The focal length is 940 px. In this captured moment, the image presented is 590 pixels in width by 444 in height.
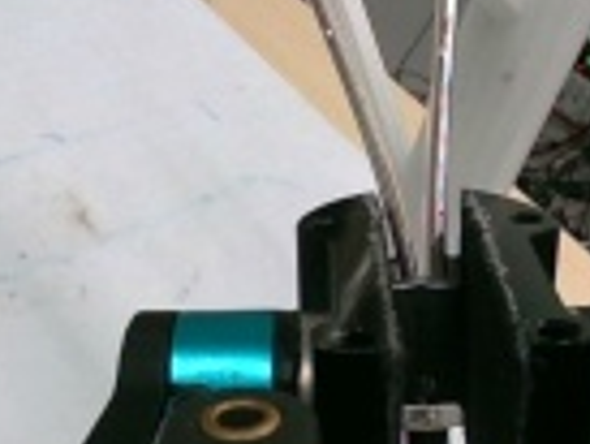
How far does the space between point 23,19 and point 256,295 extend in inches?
7.26

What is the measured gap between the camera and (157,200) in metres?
0.372

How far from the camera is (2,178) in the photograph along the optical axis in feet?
1.194

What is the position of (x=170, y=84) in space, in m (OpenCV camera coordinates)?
(-0.055, -0.060, 0.428)

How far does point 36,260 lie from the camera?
0.337 m

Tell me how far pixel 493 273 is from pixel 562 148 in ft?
4.910

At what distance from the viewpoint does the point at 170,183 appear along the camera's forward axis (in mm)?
381

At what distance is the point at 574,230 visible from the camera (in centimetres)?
139.7

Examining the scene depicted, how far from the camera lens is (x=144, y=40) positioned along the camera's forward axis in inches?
17.66

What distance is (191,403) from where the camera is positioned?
0.256ft

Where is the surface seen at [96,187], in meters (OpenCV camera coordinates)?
(-0.076, -0.012, 0.371)

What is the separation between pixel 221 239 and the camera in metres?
0.364

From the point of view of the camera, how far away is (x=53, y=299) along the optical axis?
326 millimetres

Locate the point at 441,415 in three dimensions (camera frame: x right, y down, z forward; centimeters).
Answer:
(1.9, 2.5, 11.6)
